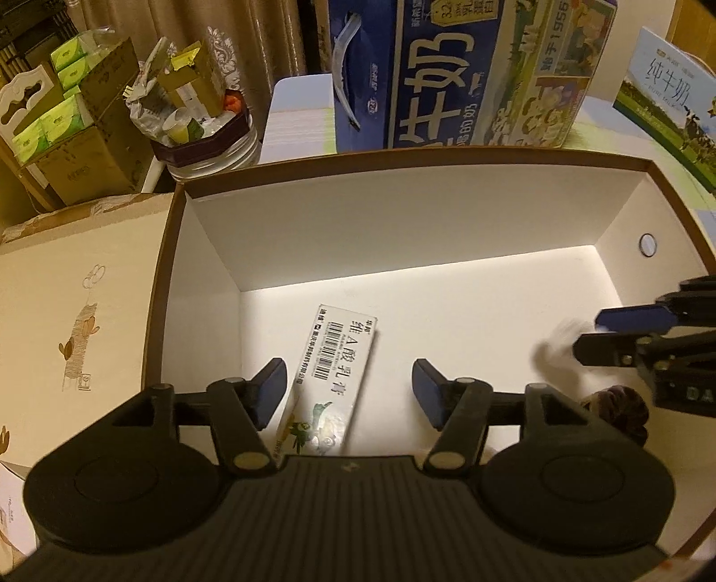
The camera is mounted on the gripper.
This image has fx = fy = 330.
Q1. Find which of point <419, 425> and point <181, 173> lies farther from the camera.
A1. Point <181, 173>, I'd say.

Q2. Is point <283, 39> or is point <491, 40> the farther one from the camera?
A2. Point <283, 39> is the farther one.

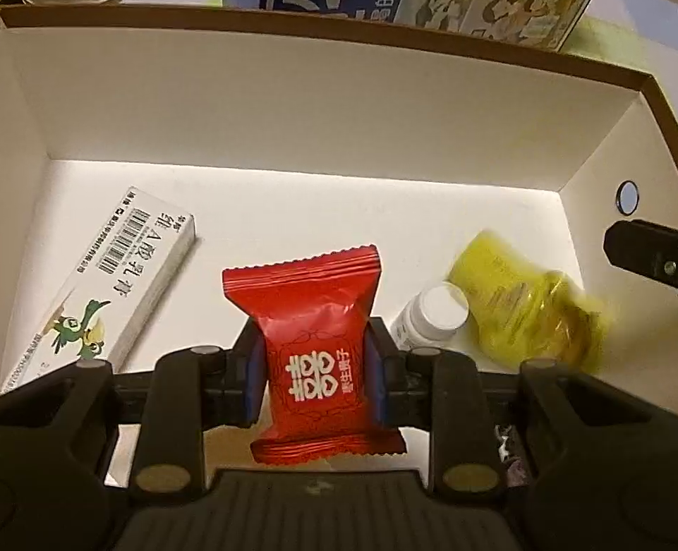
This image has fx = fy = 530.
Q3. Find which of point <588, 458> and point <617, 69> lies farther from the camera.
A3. Point <617, 69>, I'd say.

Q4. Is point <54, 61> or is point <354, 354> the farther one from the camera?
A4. Point <54, 61> is the farther one.

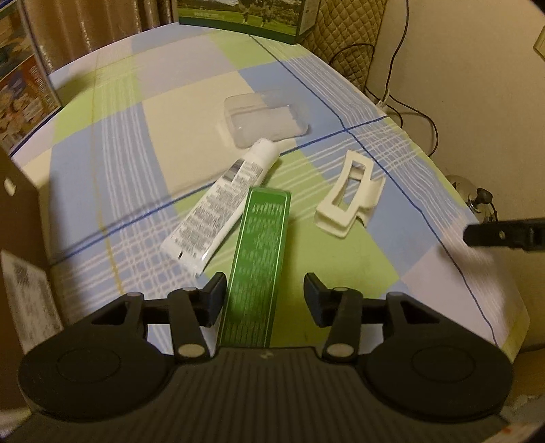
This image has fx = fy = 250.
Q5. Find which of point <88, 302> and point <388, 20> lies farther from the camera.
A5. Point <388, 20>, I'd say.

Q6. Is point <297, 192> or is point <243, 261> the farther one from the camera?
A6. Point <297, 192> is the farther one.

